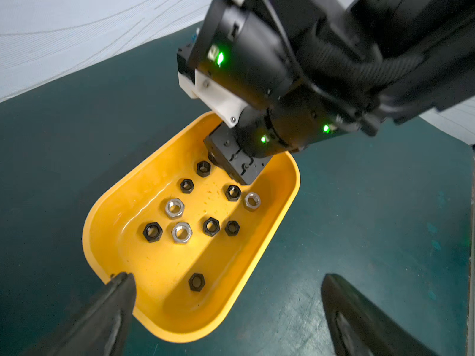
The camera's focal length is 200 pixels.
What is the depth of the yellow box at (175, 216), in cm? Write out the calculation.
Actual size ≈ 16.6 cm
Endpoints: (117, 182), (256, 264)
Apparent size = √((256 − 117)² + (264 − 182)²) = 161 px
Distance = focal length × actual size ÷ apparent size = 200 × 16.6 ÷ 161 = 20.6 cm
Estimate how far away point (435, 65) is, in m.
0.090
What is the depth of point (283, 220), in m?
0.301
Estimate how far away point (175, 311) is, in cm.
22.1
